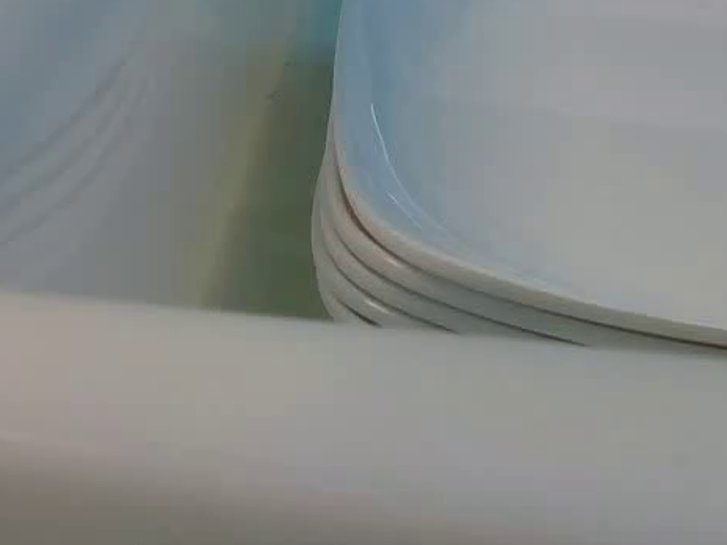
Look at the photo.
farther-by the spot at pixel (x=638, y=241) vs the spot at pixel (x=90, y=447)	21.2cm
the spot at pixel (x=22, y=342) observed depth	13.9cm
the spot at pixel (x=301, y=533) distance from the spot at pixel (x=411, y=436)	1.3cm
the spot at pixel (x=166, y=105) depth value	32.8cm
